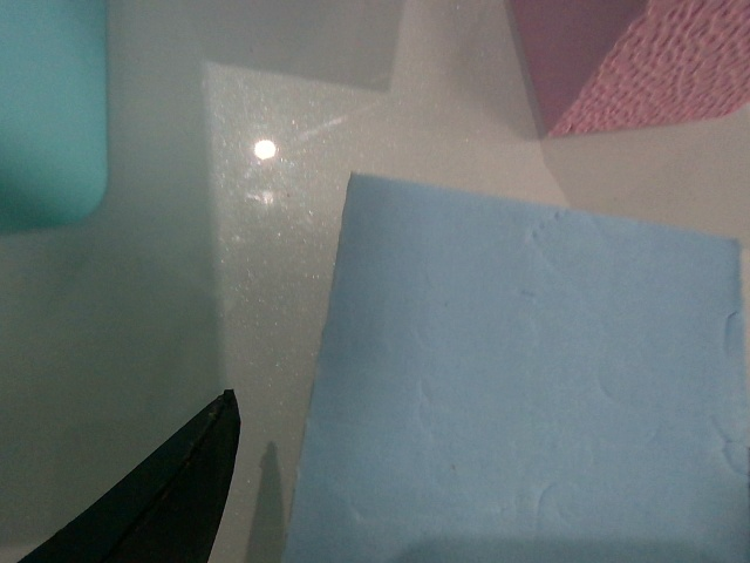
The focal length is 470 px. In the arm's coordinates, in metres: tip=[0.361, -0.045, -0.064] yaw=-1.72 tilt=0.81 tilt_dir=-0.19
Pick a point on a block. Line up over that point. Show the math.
Block: at (529, 386)
Going straight down, the gripper lands at: (415, 386)
Gap right in the image ≈ 0.009 m
Gap up in the image ≈ -0.003 m
Image right, in the arm's axes = (cos(yaw), sin(yaw)) = (cos(-1.72), sin(-1.72)) = (-0.149, -0.989)
Image up, in the arm's axes = (-sin(yaw), cos(yaw)) = (0.989, -0.149)
Move = gap right * image right + gap up * image up = 0.009 * (-0.149, -0.989) + (-0.003) * (0.989, -0.149) = (-0.004, -0.008) m
New position = tip + move = (0.361, -0.045) + (-0.004, -0.008) = (0.357, -0.053) m
Length of the move = sqrt((-0.004)^2 + (-0.008)^2) = 0.009 m
Lined up already (within 0.02 m)? 0.009 < 0.02, so yes
